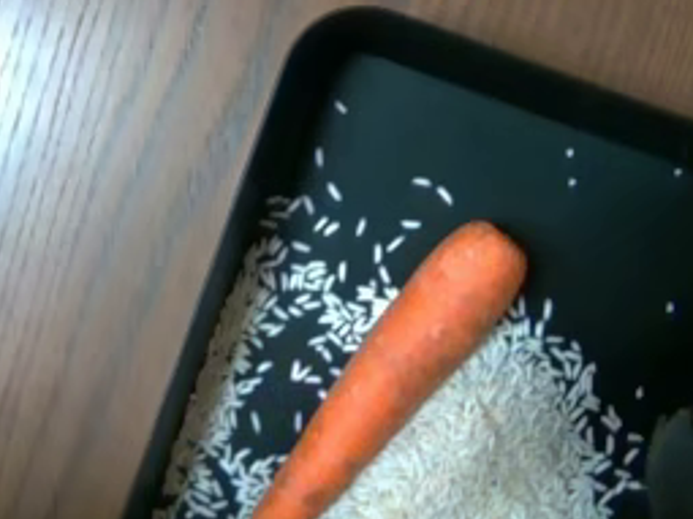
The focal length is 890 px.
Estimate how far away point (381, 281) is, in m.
0.304
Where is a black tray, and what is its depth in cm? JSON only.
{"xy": [661, 213], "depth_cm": 29.9}
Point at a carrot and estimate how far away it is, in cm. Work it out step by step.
Location: (457, 294)
Edges: (347, 367), (410, 414)
Size in pixels = sqrt((410 - 347)^2 + (414 - 367)^2) = 79 px
Real size ≈ 2.6 cm
Depth = focal length * real size / size in pixels = 890 * 2.6 / 79 = 29.3 cm
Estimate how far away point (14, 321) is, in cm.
31.4
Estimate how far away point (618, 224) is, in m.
0.299
